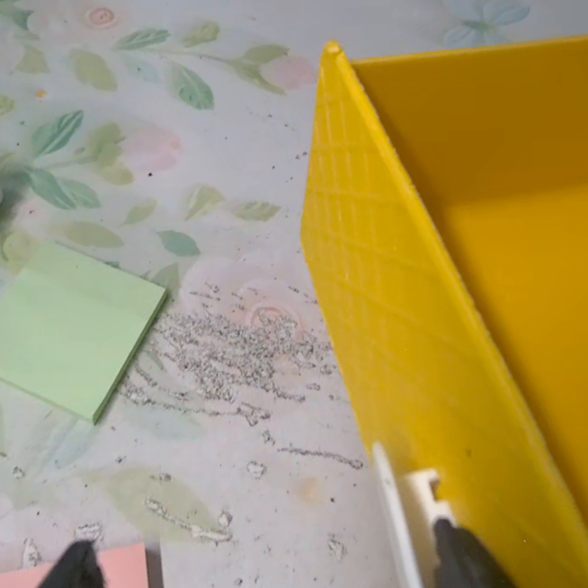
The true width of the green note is 7.7 cm.
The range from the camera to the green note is 31.0 cm.
